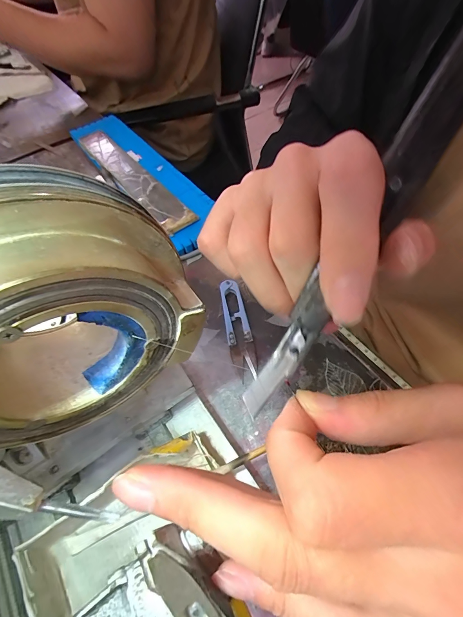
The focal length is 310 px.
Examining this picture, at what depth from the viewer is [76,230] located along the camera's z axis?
0.107m

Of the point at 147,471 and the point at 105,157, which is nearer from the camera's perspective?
the point at 147,471

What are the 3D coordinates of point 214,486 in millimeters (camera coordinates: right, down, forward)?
(-5, 53, 94)

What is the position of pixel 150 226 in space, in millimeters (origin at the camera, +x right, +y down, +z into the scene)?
(-32, -32, 124)

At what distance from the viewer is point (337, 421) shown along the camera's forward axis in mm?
110

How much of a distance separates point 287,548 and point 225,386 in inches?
7.43

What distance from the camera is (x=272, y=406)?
0.256m

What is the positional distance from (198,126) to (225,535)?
0.807 metres

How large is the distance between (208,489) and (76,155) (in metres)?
0.534

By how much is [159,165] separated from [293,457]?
435 mm

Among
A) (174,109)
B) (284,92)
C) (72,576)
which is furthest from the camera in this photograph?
(284,92)

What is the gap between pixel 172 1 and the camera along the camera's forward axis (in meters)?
0.545

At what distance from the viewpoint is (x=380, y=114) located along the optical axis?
0.267m

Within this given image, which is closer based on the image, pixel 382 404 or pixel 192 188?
pixel 382 404

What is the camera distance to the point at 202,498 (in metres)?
0.091

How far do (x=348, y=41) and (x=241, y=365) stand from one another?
0.298 m

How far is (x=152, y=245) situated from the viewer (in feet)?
0.429

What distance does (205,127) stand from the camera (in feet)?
2.412

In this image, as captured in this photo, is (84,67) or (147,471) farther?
(84,67)

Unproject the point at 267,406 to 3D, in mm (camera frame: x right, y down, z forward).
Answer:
(29, 80, 255)

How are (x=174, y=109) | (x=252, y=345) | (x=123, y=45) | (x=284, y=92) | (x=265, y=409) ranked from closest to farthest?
(x=265, y=409), (x=252, y=345), (x=123, y=45), (x=174, y=109), (x=284, y=92)

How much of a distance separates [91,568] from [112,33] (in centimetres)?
65.3

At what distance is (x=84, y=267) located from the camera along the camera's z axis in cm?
9.6
